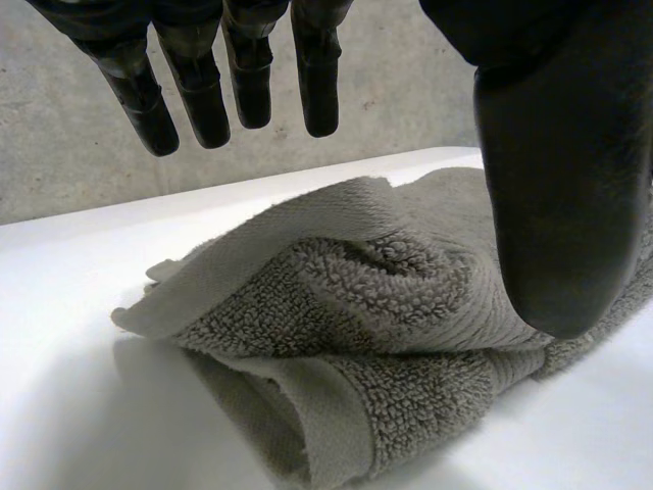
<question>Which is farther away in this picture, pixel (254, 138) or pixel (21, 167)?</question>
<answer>pixel (254, 138)</answer>
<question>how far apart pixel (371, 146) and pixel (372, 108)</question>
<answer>7.5 cm</answer>
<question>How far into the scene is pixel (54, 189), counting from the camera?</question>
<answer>53.2 cm</answer>
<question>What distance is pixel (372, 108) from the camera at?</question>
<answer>81.2 cm</answer>
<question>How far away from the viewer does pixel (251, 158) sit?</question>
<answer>68.6 cm</answer>
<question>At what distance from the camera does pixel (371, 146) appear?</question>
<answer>83.6 cm</answer>
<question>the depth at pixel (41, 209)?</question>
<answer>52.8 cm</answer>
